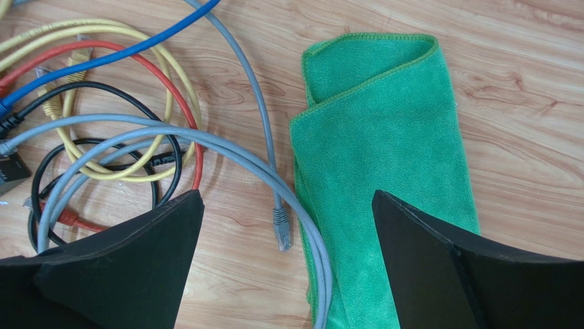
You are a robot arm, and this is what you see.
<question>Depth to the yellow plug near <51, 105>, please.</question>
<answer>26.4 cm</answer>
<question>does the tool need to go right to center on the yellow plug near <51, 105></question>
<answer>No</answer>
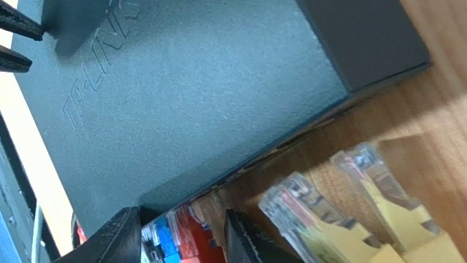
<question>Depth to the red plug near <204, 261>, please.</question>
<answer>13.9 cm</answer>
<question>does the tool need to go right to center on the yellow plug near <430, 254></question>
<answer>Yes</answer>
